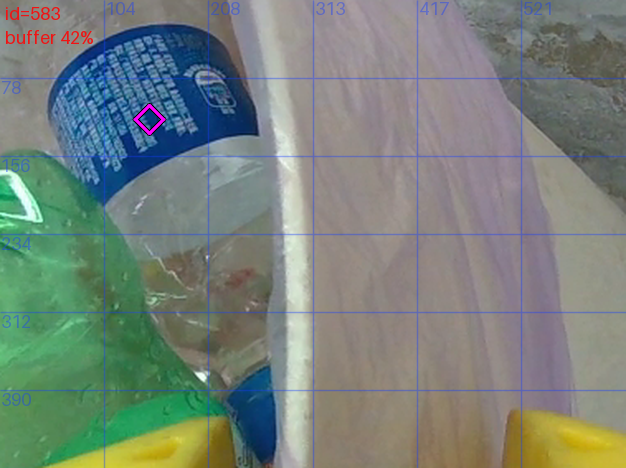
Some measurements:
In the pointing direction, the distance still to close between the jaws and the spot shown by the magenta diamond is 8.8 centimetres.
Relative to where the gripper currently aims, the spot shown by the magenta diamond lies 5.5 centimetres left and 2.0 centimetres up.
